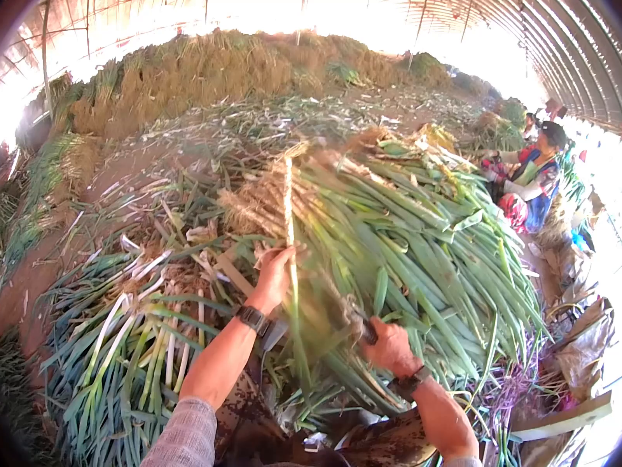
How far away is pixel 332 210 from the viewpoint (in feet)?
2.276

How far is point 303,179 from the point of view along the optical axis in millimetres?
787

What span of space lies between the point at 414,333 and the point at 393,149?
0.728m

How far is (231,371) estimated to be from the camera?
1.143 feet

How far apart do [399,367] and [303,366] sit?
254mm

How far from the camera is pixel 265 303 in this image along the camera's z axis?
17.24 inches

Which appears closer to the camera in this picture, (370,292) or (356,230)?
(370,292)

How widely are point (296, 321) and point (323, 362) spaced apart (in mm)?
142

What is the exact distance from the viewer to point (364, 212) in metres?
0.649

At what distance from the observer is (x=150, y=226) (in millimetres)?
1145

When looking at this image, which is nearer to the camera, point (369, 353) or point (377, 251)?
point (369, 353)

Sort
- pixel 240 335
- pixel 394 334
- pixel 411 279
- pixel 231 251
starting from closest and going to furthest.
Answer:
pixel 240 335 < pixel 394 334 < pixel 411 279 < pixel 231 251

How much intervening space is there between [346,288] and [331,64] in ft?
12.416

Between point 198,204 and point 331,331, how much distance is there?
1.015 meters

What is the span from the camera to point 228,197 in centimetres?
81.9

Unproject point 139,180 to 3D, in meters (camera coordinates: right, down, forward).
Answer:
(-1.227, -0.385, 1.358)

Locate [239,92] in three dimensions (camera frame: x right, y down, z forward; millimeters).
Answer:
(-846, -1645, 2361)

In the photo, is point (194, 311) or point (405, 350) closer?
point (405, 350)

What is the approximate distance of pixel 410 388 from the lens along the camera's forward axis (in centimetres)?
34.9

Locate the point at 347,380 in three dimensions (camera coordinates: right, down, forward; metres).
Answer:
(0.092, 0.378, 0.525)

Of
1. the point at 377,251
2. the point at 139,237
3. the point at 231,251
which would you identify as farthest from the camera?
the point at 139,237

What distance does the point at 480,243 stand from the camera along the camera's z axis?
0.582 metres

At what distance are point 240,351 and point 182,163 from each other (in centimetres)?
156.7
